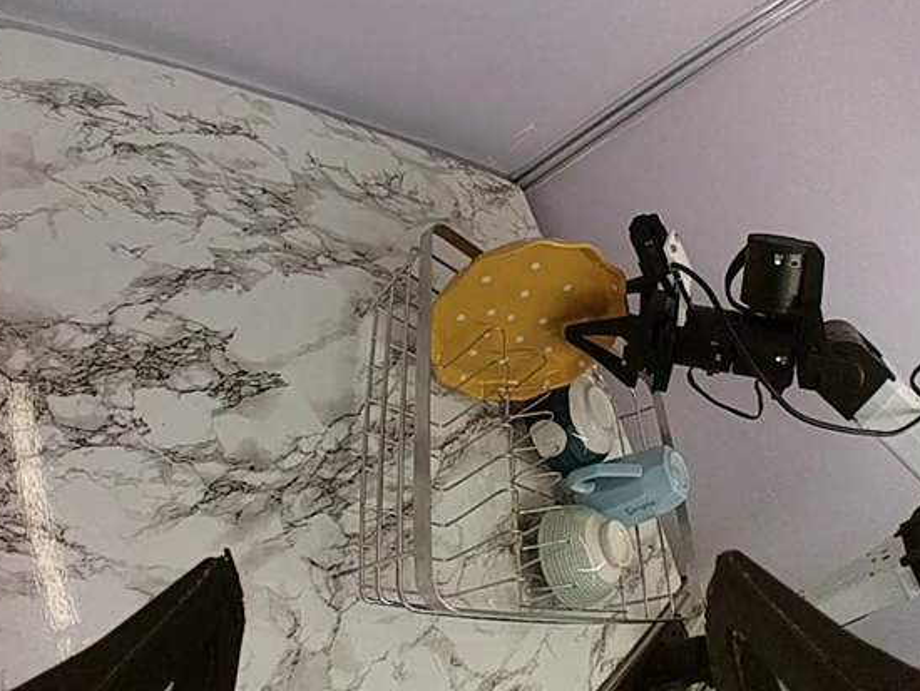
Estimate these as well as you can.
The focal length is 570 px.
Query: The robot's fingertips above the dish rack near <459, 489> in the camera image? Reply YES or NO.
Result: NO
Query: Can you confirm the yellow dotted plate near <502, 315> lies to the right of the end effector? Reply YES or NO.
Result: YES
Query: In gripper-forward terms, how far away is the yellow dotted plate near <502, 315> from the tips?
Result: 39.9 centimetres
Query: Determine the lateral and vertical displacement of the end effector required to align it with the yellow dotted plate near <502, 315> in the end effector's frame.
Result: right 3.0 centimetres / down 13.9 centimetres
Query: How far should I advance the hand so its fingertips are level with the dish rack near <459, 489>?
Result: 31.9 centimetres
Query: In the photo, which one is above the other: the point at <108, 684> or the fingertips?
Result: the fingertips
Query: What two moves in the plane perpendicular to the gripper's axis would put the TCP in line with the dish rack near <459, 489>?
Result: left 0.9 centimetres / down 27.8 centimetres
